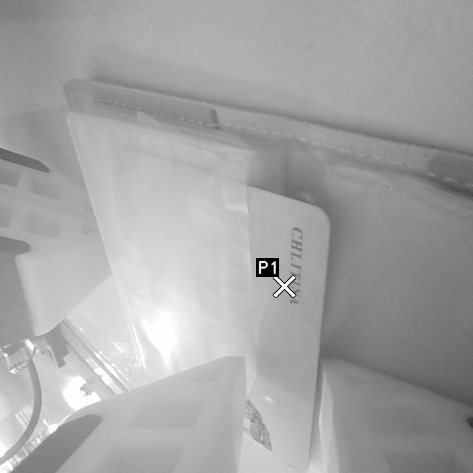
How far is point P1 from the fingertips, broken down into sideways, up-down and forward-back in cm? Right by 0.0 cm, up by 2.6 cm, back by 0.0 cm.
